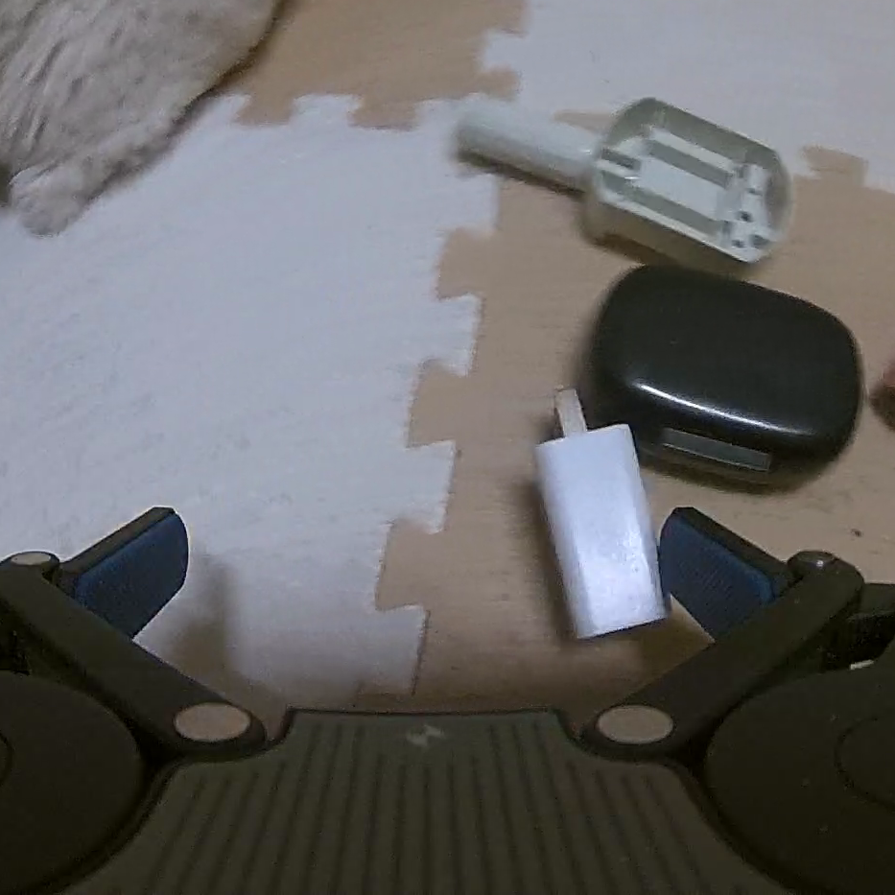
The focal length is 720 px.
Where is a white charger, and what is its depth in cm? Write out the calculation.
Pixel: (587, 472)
Edges: (548, 520), (645, 497)
Span in the image = √((645 - 548)² + (520 - 497)²) = 100 px
Physical span ≈ 2.3 cm
Depth = focal length × physical span / span in the image = 720 × 2.3 / 100 = 16.6 cm
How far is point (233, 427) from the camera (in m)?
0.208
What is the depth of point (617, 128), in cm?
21.1
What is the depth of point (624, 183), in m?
0.209
